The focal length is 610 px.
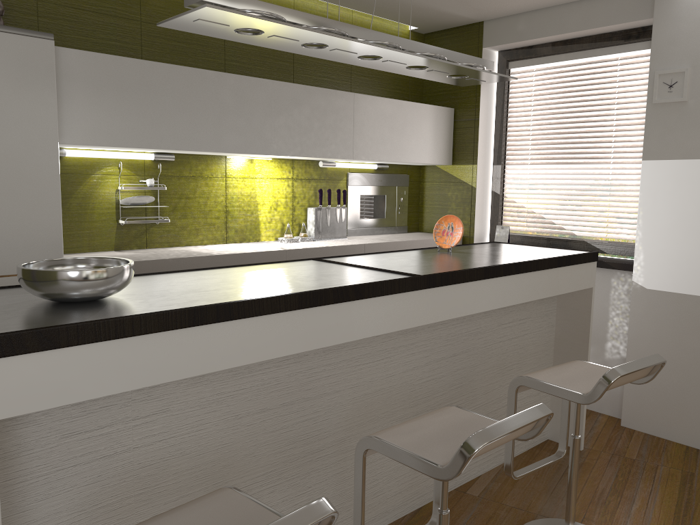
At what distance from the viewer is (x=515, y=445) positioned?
3331 millimetres

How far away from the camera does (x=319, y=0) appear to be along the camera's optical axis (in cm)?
409

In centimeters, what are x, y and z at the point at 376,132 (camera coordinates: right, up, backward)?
(18, 88, -413)

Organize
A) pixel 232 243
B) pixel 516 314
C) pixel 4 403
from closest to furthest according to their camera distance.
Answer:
1. pixel 4 403
2. pixel 516 314
3. pixel 232 243

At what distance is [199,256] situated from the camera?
317 centimetres

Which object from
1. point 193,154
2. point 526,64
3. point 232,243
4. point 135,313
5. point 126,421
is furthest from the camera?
point 526,64

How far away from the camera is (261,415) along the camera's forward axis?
212 centimetres

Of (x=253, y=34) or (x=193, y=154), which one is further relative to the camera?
(x=193, y=154)

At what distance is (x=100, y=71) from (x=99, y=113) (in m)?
0.20

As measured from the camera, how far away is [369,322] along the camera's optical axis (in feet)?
7.02

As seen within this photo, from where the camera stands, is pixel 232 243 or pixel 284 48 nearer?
pixel 284 48

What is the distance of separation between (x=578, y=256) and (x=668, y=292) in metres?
0.80

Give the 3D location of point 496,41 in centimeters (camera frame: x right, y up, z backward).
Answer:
(106, 160, -437)

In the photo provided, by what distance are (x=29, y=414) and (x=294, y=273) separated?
3.42 ft

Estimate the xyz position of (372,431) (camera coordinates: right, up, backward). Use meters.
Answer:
(0.10, -0.70, -2.52)

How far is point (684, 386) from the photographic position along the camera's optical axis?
138 inches

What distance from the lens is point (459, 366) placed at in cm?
289

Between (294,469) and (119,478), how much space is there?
676mm

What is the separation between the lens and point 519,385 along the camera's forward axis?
2.40 metres

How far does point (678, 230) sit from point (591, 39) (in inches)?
56.6

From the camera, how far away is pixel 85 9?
10.1 feet

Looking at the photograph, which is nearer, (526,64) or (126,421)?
(126,421)

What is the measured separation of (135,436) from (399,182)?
11.1ft
